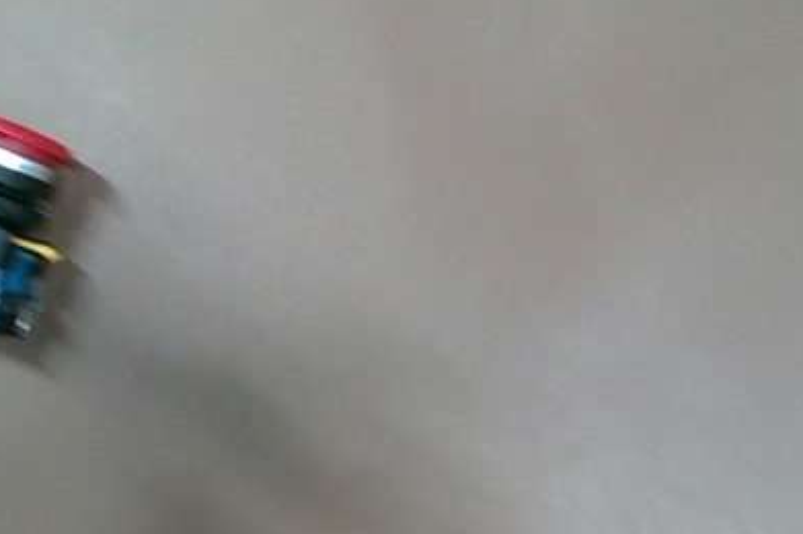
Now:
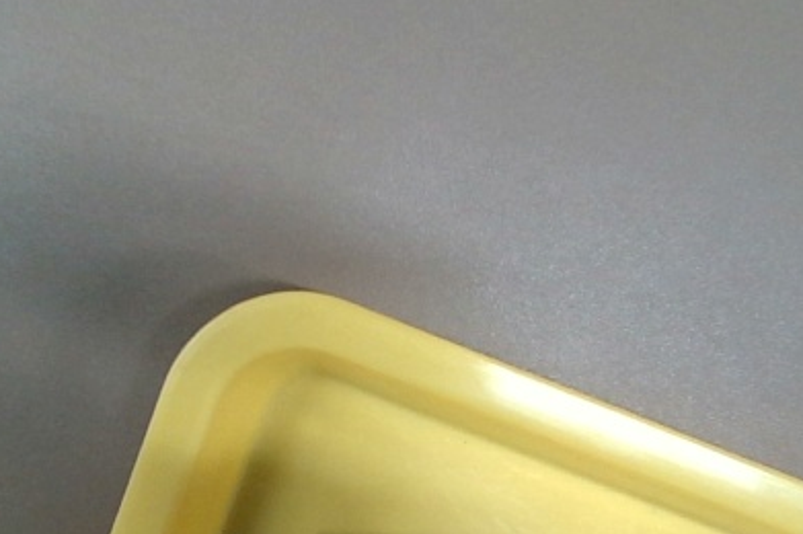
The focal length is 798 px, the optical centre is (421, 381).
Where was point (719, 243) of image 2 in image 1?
out of view
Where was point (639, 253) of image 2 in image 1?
out of view
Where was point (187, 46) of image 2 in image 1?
out of view
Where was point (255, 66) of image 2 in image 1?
out of view
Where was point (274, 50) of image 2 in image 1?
out of view
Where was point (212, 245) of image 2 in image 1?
out of view
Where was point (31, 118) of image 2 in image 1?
out of view
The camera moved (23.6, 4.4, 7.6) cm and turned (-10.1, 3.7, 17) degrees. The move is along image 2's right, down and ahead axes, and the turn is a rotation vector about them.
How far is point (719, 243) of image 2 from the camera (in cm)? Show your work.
In image 1: out of view, so can't triangulate
Depth ≈ 22.9 cm
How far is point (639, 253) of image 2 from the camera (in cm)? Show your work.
In image 1: out of view, so can't triangulate
Depth ≈ 22.9 cm
